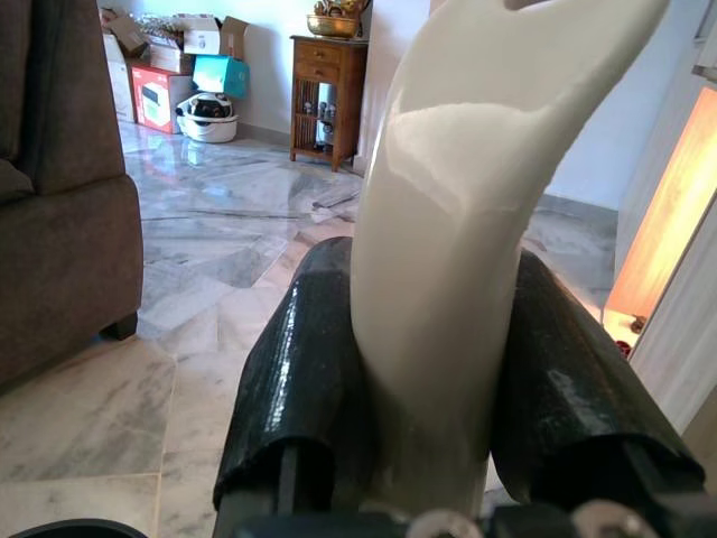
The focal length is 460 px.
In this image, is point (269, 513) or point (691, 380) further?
point (691, 380)

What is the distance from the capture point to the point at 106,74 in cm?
91.2

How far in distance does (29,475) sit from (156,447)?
0.22 m

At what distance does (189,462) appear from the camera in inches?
36.16

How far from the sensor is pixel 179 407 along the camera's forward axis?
1034mm

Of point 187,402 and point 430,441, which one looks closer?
point 430,441

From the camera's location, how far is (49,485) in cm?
85.5

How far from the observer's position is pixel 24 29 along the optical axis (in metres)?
0.80

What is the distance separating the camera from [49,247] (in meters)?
0.88

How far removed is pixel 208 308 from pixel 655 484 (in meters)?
1.39

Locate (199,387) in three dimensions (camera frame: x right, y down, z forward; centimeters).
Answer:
(-38.3, 29.9, 108.9)

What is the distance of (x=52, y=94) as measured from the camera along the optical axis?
0.85 meters

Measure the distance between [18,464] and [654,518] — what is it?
1.14 meters

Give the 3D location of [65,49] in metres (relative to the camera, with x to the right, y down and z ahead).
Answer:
(-0.544, -0.394, 0.842)

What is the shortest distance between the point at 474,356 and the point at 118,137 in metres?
1.08

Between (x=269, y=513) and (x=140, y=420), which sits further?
(x=140, y=420)

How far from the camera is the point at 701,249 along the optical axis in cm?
79.6
